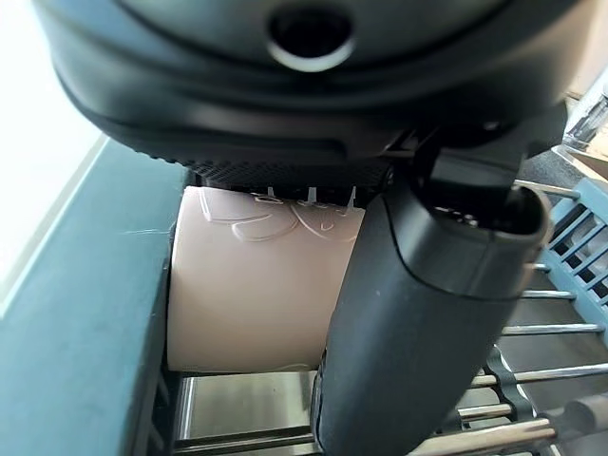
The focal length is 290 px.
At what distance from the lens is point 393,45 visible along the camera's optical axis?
0.137 ft

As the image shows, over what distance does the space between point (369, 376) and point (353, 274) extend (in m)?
0.025

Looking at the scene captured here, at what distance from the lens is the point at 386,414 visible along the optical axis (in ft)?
0.245

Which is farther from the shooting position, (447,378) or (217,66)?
(447,378)

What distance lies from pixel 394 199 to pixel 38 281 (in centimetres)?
11.4

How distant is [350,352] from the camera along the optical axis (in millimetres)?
74

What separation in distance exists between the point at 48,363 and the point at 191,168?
69mm

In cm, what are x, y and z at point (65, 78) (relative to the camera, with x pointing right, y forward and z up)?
(-4.1, 4.7, 2.6)

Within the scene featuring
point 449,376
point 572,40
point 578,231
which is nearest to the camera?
point 572,40

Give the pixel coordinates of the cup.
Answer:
[257, 286]

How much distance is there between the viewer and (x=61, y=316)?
0.293 ft

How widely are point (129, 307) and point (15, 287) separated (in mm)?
33

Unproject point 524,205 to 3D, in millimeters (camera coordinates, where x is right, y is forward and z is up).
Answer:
(42, 58, 7)

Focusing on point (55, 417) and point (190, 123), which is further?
point (55, 417)

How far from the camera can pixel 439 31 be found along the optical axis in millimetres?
41

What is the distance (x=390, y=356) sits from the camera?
2.62 inches

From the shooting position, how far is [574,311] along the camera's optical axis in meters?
0.278

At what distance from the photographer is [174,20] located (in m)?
0.039
